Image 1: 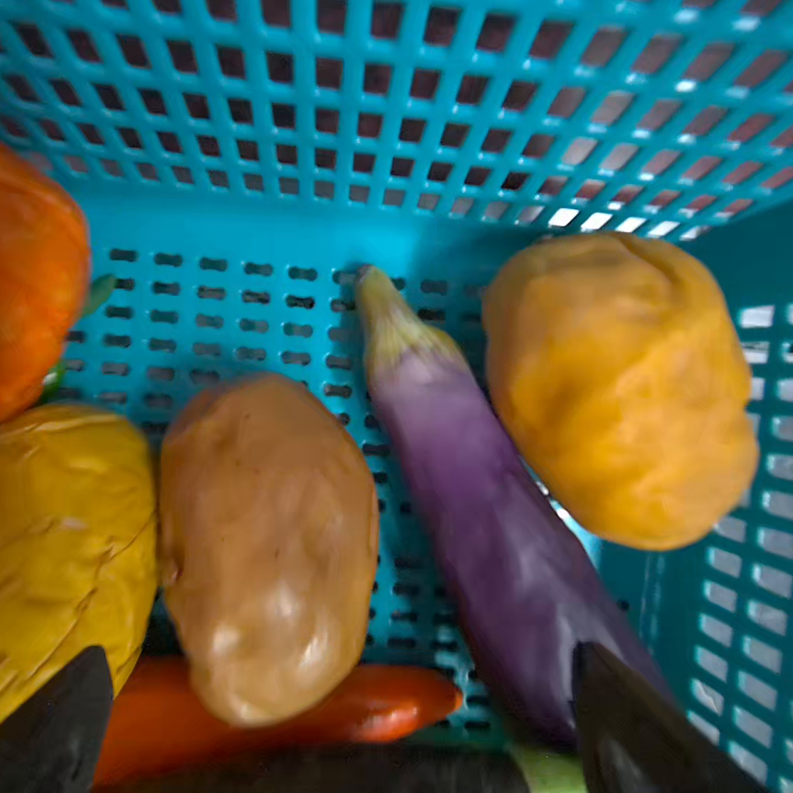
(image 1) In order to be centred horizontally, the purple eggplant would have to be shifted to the left.
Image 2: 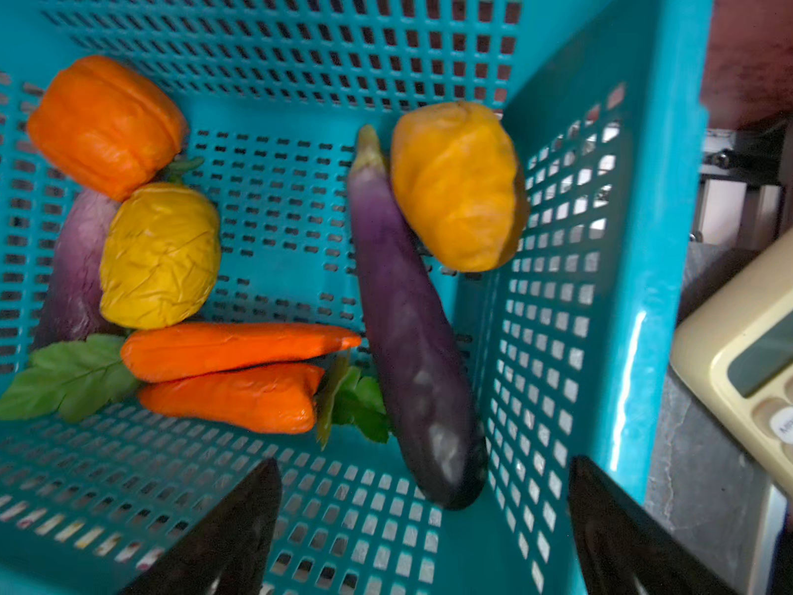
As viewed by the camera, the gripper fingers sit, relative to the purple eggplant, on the right.
